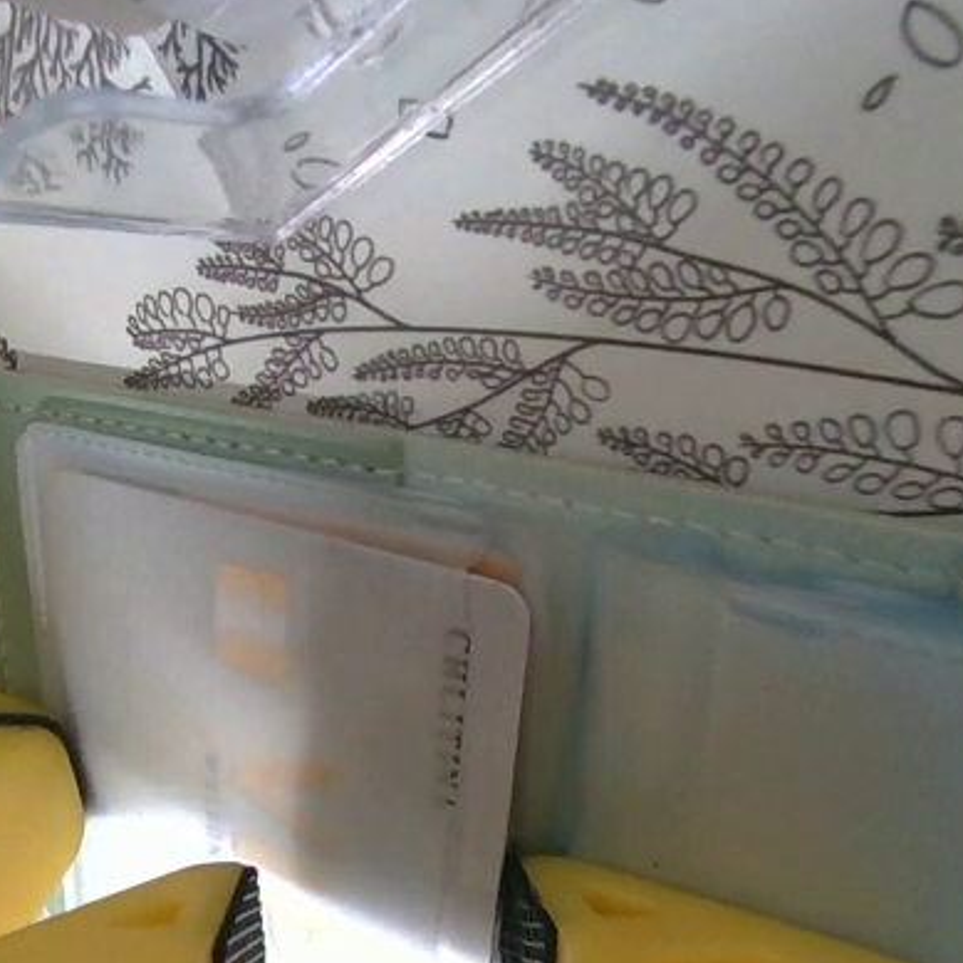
<question>The gripper tips — how far from the pale card in centimeters? Answer in JSON.</question>
<answer>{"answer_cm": 1.7}</answer>
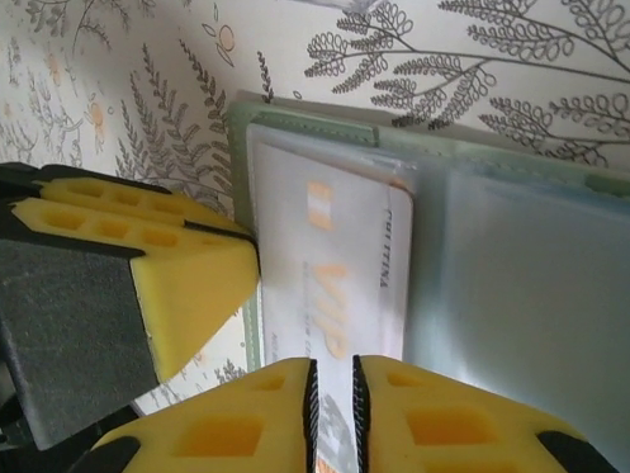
<question>The gripper tips — how far from the pale VIP card at pixel (344, 265) in centimeters? Answer in JSON.</question>
<answer>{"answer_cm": 3.3}</answer>
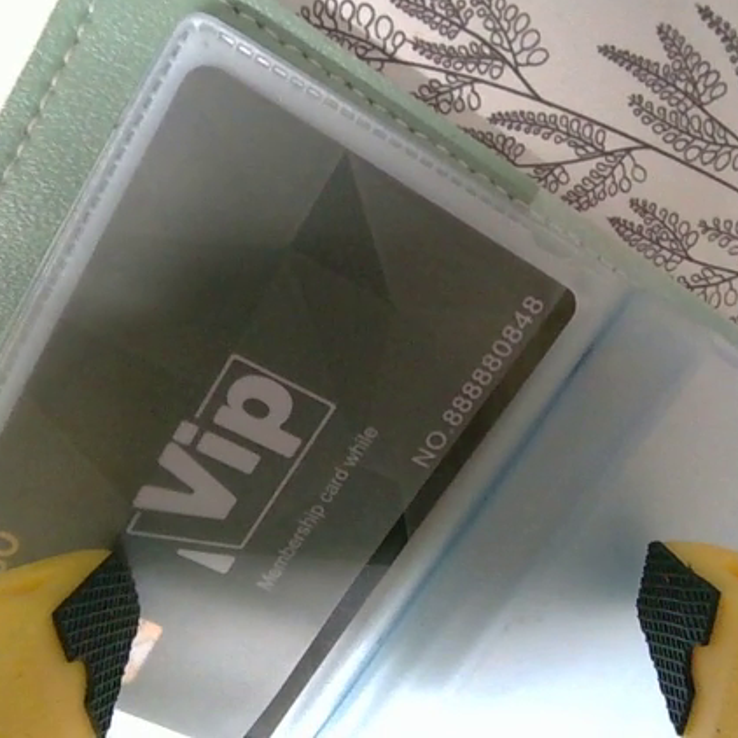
<question>The gripper tips — how far from the pale green card holder at pixel (23, 163) in centimeters? Answer in JSON.</question>
<answer>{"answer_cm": 7.0}</answer>
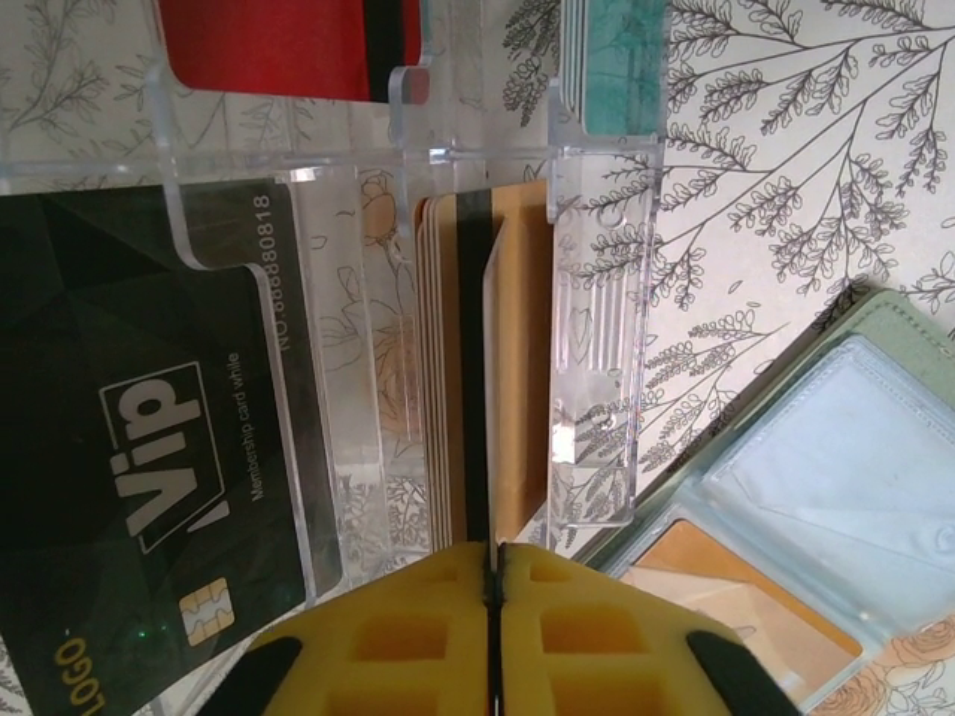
<question>The gripper tips — how far from the black card at pixel (135, 449) in centimeters? Answer in JSON.</question>
<answer>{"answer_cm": 5.9}</answer>
